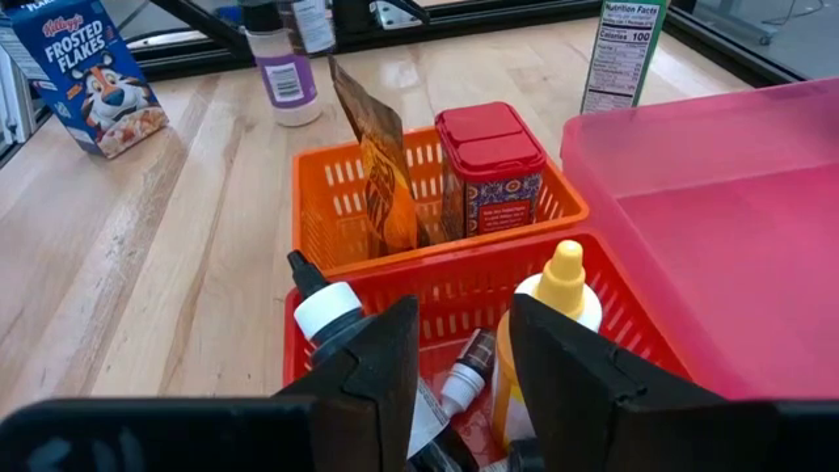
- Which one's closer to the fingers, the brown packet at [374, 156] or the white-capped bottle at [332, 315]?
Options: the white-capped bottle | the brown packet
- the white-capped bottle
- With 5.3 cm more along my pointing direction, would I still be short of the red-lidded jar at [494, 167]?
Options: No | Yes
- Yes
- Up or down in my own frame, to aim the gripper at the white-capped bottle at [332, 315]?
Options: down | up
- down
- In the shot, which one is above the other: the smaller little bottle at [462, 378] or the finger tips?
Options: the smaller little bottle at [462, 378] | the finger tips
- the finger tips
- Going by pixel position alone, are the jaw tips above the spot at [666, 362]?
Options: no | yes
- yes
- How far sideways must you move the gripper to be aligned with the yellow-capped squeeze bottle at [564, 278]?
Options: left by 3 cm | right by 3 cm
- right by 3 cm
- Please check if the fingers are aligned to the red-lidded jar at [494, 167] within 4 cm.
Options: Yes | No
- Yes
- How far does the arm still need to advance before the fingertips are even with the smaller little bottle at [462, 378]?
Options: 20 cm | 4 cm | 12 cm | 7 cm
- 7 cm
